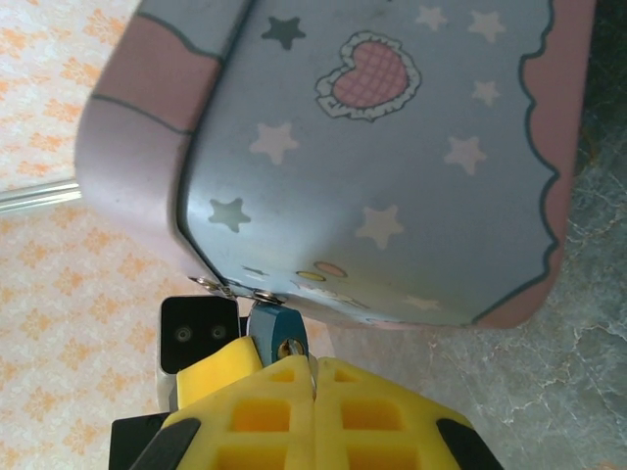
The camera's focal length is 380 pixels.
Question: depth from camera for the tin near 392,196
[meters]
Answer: ~0.063 m

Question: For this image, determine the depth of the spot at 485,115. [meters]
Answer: ~0.064 m

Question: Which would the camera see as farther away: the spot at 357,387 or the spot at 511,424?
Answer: the spot at 511,424

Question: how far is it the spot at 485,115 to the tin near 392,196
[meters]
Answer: ~0.021 m

